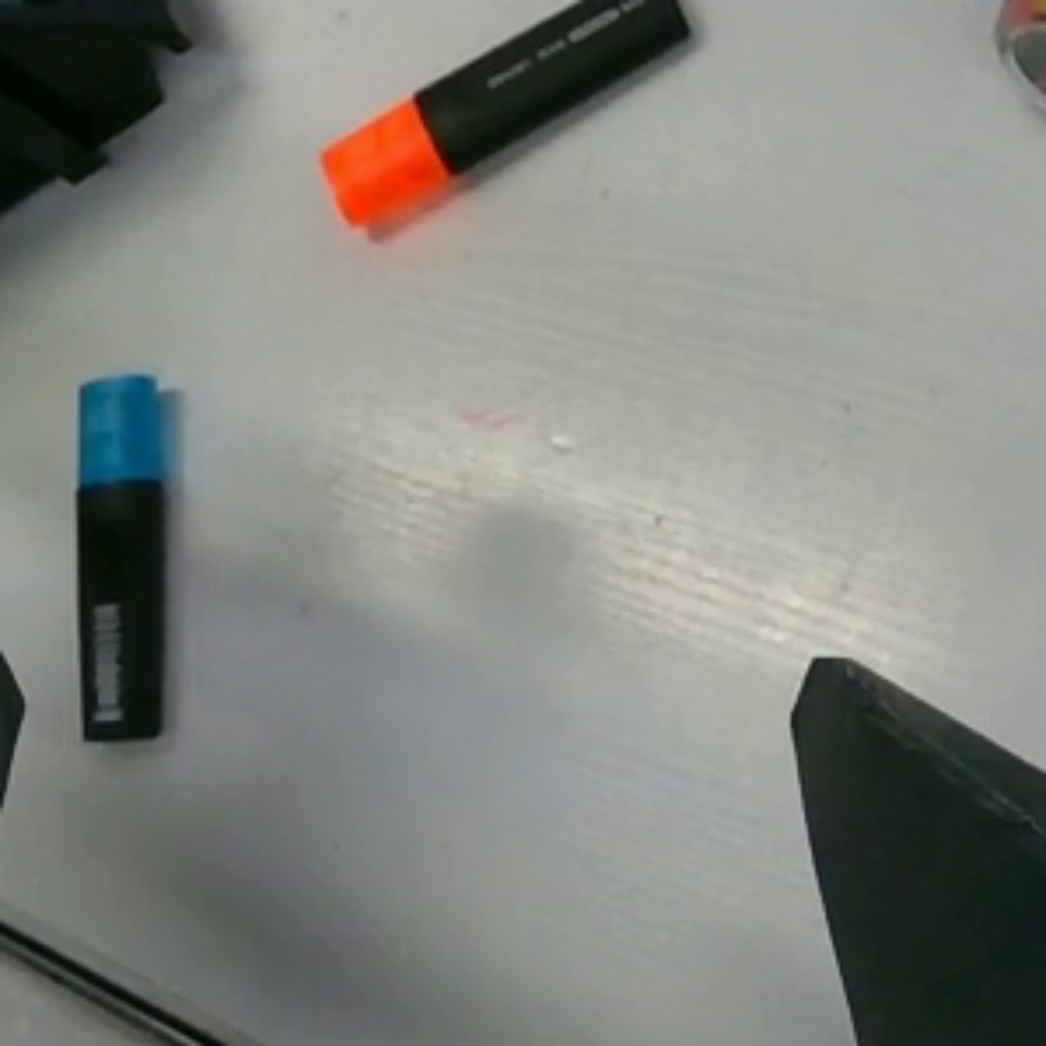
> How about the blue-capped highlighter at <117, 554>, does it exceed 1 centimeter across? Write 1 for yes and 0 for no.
1
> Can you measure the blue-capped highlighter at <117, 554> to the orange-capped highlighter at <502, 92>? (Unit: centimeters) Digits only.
16.4
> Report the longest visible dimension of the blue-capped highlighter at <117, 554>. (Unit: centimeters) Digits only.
10.4
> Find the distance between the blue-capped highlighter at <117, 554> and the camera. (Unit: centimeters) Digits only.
38.5
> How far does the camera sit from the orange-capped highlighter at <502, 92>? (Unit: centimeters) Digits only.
36.0
